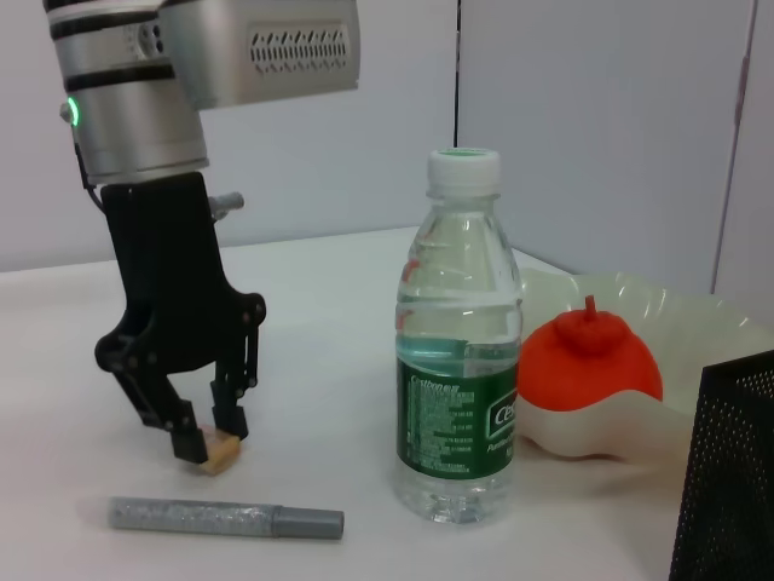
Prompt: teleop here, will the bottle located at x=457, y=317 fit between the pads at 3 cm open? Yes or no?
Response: No

